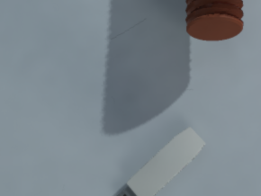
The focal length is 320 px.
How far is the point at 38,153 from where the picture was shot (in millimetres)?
135

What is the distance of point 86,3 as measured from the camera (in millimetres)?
143

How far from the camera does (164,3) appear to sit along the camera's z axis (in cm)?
13.4

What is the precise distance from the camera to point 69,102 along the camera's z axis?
13.6 cm

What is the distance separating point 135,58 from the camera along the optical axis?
0.132 metres

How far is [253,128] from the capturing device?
115 millimetres

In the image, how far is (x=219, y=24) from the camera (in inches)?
4.00

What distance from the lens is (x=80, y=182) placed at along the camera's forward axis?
0.128 metres
